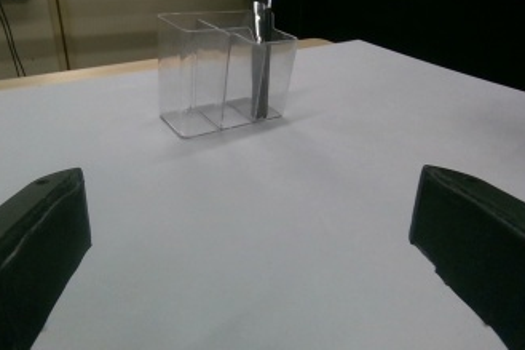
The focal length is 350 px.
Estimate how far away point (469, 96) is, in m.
0.479
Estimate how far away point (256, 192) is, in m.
0.271
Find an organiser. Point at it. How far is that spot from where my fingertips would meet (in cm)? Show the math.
Where the fingertips would meet: at (245, 181), depth ≈ 11.4 cm
Organiser: at (211, 77), depth ≈ 30.6 cm
Ahead = object depth − fingertip depth = 30.6 − 11.4 = 19.2 cm
Right of the fingertips ≈ -1.4 cm
Down from the fingertips ≈ -7.9 cm
Straight-line distance = √(ahead² + right² + down²) = √(19.2² + (-1.4)² + (-7.9)²) = 20.8 cm
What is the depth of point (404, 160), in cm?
32.9
